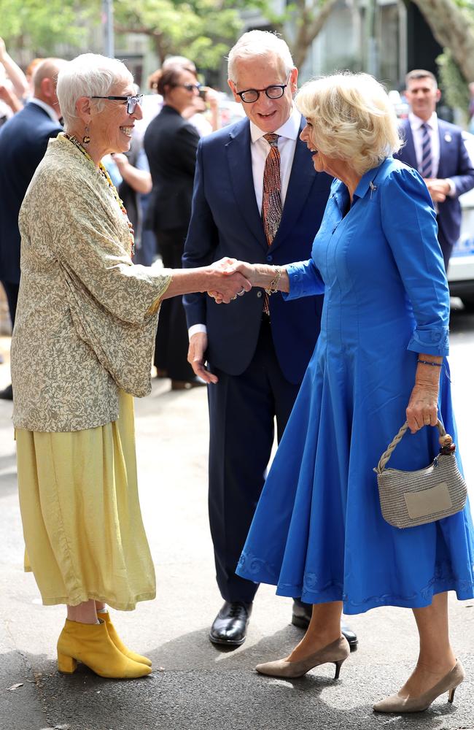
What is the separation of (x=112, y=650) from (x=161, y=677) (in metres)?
0.20

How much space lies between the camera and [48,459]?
3.51 m

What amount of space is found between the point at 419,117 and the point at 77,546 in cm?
632

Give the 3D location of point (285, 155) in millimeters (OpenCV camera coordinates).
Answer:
(184, -797, 3900)

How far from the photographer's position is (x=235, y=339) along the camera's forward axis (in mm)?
3934

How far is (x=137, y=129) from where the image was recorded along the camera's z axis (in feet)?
36.7

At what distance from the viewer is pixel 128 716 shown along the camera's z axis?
3.38m

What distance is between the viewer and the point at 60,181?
3314mm

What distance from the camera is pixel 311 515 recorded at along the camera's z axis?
11.2 feet

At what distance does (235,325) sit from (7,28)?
3641cm

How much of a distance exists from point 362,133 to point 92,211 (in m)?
0.90

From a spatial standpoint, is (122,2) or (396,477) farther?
(122,2)

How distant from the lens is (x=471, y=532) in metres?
3.42

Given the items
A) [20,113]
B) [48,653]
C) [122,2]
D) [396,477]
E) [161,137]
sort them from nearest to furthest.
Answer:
1. [396,477]
2. [48,653]
3. [20,113]
4. [161,137]
5. [122,2]

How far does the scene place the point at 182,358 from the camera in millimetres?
8156

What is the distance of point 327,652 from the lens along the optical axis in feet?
11.8

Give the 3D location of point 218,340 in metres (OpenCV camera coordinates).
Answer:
(-0.07, -0.10, 3.99)

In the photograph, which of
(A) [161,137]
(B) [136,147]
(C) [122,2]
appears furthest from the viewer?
(C) [122,2]

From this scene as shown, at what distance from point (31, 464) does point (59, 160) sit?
3.44ft

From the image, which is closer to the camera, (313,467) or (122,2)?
(313,467)

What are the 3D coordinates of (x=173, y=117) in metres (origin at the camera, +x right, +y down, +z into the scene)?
(-0.50, -1.93, 8.02)

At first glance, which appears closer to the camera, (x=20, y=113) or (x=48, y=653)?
(x=48, y=653)

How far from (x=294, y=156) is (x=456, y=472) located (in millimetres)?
1366
